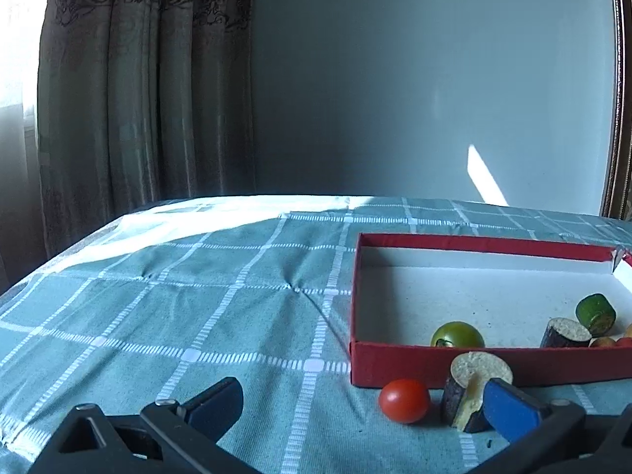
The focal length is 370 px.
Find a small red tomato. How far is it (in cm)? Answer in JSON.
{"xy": [405, 400], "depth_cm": 18.0}
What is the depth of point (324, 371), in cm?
22.6
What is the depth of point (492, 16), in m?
0.828
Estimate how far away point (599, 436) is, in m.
0.079
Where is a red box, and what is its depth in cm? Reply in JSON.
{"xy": [411, 283], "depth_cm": 33.3}
